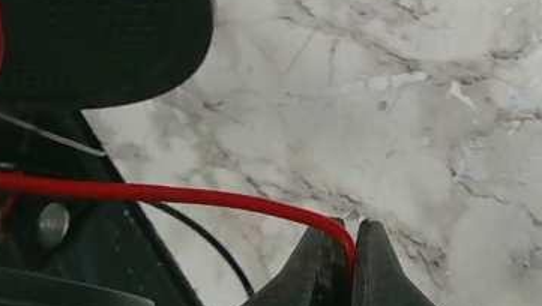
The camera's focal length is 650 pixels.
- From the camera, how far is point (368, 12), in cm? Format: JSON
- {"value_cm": 33.8}
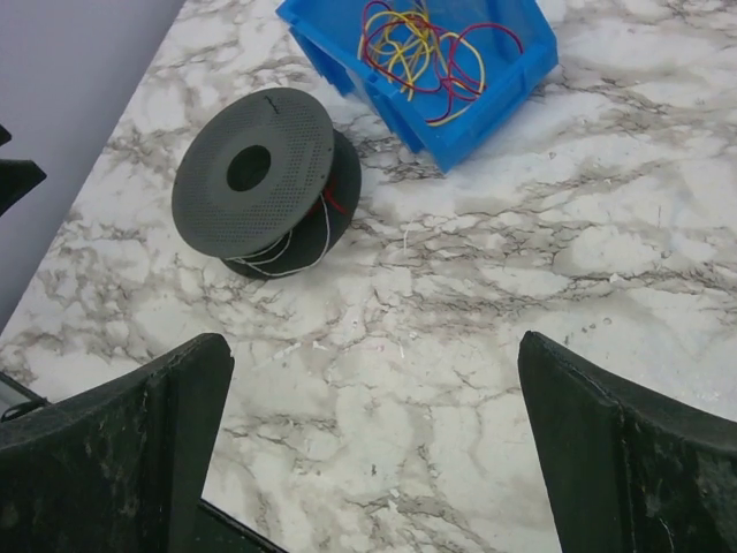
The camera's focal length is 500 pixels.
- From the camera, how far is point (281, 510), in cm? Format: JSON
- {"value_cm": 45.0}
